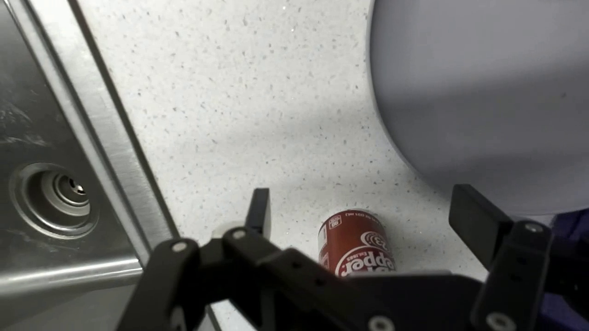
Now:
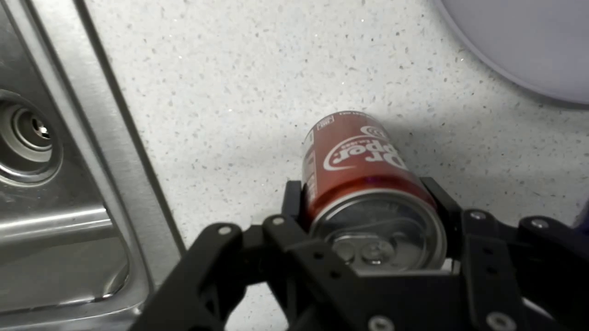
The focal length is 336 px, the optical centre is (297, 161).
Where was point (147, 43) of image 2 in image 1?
[185, 167]
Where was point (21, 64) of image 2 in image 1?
[67, 144]
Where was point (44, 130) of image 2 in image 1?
[79, 188]
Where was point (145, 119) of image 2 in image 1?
[181, 217]
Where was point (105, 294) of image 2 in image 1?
out of view
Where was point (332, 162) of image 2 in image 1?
hidden
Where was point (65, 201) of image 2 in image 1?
[101, 252]
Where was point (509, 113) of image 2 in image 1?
hidden
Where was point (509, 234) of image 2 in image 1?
on the gripper
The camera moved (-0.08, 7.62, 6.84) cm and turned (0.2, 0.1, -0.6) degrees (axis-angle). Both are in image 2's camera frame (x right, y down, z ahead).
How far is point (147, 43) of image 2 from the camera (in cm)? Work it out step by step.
Same point in image 1: (185, 167)
Lens distortion: small
Without the rotation = (185, 167) rotated by (-0.2, -0.1, 0.6) degrees = (184, 167)
Parallax in y = 167 - 43 = 124 px
Pixels from centre = 167 - 161 = 6 px
Depth = (focal length · move down - pixels from centre · move ahead) / parallax = (336 · 7.62 - 6 · 6.84) / 124 = (2560.32 - 41.04) / 124 = 2519.28 / 124 = 20.3 cm
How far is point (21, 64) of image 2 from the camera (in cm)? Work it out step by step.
Same point in image 1: (67, 144)
Lens distortion: small
Without the rotation = (67, 144) rotated by (-0.2, -0.1, 0.6) degrees = (66, 143)
Parallax in y = 143 - 64 = 79 px
Pixels from centre = 143 - 161 = -18 px
Depth = (focal length · move down - pixels from centre · move ahead) / parallax = (336 · 7.62 - (-18) · 6.84) / 79 = (2560.32 - (-123.12)) / 79 = 2683.44 / 79 = 34.0 cm
